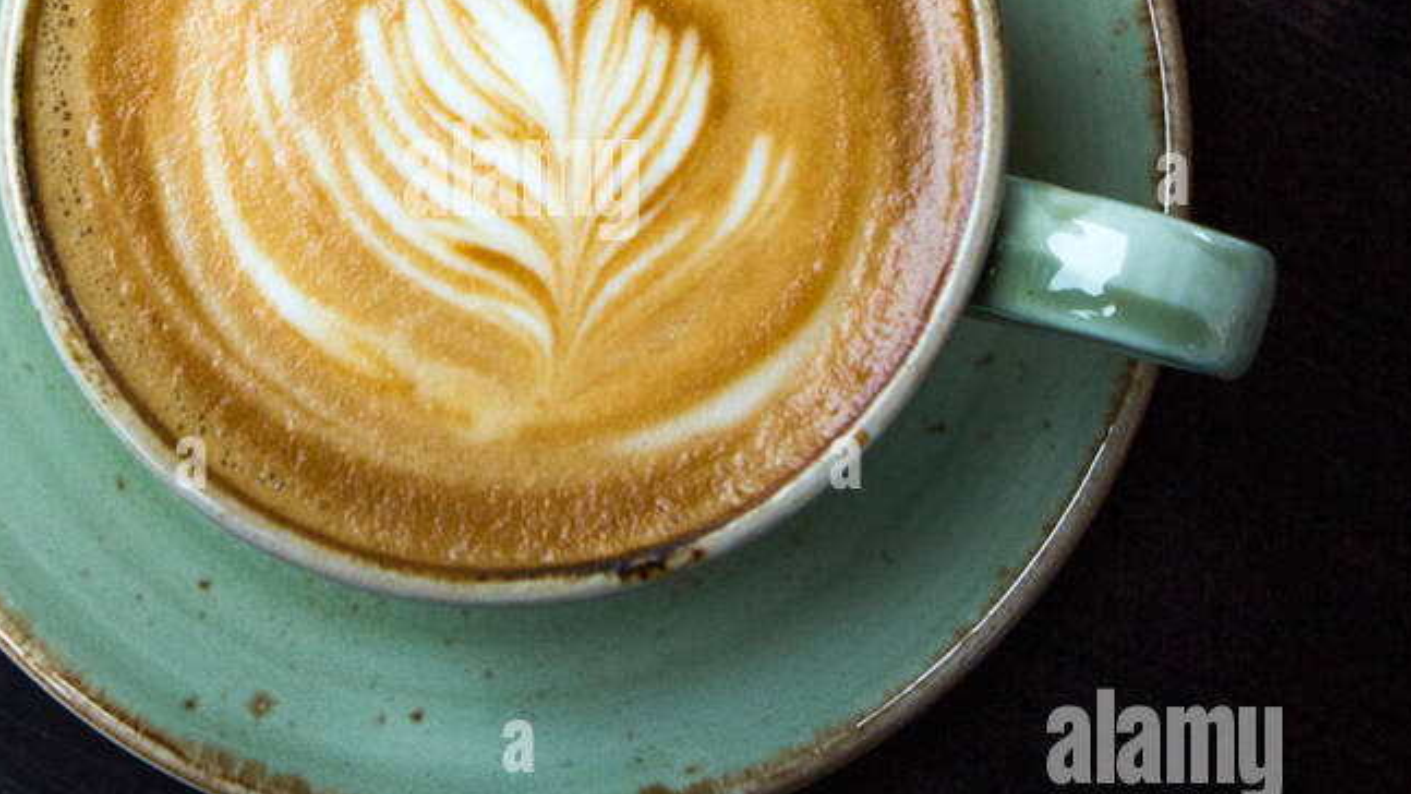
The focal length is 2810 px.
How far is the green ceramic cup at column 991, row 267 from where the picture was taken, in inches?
11.5
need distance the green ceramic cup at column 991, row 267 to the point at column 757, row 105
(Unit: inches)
1.2
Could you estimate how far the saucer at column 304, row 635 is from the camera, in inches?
12.7
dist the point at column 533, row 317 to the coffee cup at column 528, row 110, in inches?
0.9
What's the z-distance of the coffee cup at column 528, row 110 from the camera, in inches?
11.9
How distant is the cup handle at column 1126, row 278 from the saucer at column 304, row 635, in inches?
4.0
